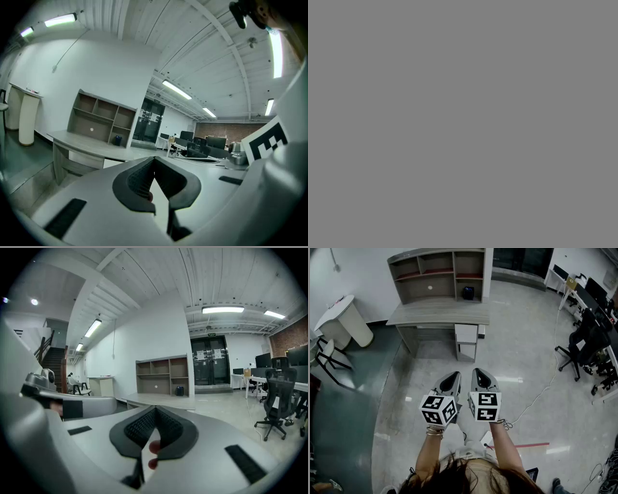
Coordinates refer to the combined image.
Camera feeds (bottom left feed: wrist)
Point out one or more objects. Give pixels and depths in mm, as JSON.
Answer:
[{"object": "desk", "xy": [159, 400], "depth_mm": 873}]

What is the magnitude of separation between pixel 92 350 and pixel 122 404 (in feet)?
9.61

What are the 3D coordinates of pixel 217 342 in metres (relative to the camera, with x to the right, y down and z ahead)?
(3.027, -1.378, 2.840)

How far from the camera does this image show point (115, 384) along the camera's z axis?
179.4cm

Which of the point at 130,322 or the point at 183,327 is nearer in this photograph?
the point at 183,327

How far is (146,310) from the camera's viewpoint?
1.39 meters

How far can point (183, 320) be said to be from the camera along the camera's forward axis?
105.4 centimetres

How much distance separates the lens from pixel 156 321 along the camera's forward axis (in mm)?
1275

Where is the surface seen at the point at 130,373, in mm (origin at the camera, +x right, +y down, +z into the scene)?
(-535, 63, 1527)

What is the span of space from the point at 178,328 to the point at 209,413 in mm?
1983

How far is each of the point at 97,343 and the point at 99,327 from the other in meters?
0.70

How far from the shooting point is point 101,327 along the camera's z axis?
7.261ft

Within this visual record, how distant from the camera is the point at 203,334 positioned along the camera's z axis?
2728 millimetres

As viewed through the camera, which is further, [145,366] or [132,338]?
[132,338]

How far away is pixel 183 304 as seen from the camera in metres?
1.57

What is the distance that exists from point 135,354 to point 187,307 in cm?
205.4

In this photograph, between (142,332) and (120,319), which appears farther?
(120,319)

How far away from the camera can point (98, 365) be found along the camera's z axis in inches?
91.22
